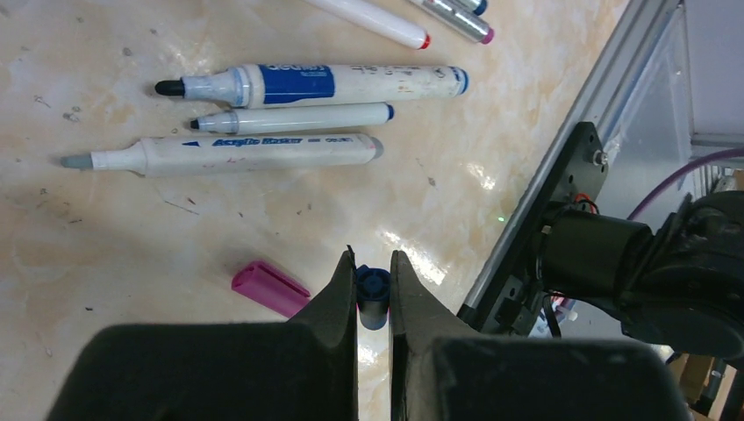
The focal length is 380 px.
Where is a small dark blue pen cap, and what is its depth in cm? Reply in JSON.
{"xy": [374, 296], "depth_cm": 11.8}
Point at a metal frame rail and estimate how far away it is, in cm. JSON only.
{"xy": [570, 122], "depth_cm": 29.3}
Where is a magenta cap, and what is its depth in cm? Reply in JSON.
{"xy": [269, 288], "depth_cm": 14.8}
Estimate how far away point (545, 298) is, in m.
0.287
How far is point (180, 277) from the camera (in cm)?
13.6
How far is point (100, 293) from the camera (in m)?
0.121
